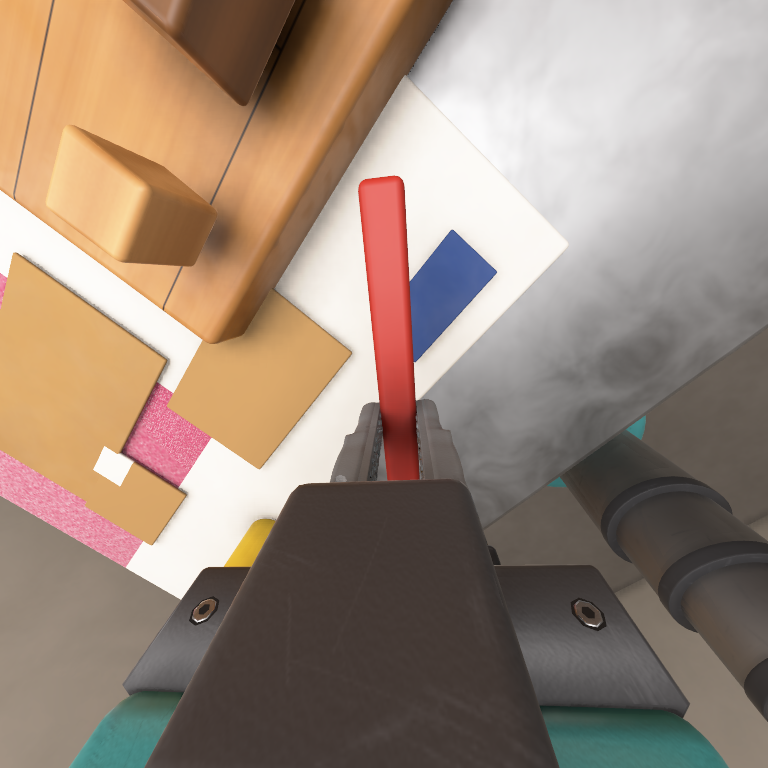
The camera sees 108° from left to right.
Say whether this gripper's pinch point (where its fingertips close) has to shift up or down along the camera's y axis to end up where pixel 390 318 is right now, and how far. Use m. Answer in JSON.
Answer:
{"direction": "up", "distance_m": 0.049}

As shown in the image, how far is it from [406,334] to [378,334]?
0.045 feet

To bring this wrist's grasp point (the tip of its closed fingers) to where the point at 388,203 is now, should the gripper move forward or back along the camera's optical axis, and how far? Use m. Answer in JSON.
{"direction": "back", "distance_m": 0.050}

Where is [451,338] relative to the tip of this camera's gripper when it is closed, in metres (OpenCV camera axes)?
(0.051, -0.058, 0.082)

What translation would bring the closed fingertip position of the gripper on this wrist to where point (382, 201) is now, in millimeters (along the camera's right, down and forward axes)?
(-10, -95, -50)

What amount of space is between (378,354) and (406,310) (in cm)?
2.6

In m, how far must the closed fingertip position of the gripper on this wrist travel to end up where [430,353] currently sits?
0.105

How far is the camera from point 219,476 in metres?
0.333

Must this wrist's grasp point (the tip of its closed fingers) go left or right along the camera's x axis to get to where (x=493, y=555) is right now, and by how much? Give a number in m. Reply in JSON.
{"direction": "right", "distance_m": 0.017}

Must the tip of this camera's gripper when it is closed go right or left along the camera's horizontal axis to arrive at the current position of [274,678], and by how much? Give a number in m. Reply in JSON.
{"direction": "left", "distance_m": 0.019}

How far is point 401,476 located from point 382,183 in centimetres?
14.7

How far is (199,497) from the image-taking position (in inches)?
13.72

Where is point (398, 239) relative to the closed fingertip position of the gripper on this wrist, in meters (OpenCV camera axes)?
(-0.003, -0.081, -0.046)

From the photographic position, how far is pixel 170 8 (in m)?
0.098

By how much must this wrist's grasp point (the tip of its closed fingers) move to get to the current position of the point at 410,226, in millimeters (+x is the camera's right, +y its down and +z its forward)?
(12, -143, 55)

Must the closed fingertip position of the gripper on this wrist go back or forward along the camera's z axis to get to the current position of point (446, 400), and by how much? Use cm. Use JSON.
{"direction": "forward", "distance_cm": 11.6}

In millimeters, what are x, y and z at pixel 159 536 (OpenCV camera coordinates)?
(-307, 209, 382)

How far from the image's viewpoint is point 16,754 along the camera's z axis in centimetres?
77.5

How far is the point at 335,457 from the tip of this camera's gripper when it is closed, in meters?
0.165

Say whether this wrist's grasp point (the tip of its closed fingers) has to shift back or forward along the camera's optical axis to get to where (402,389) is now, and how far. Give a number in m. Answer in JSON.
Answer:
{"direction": "back", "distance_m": 0.021}
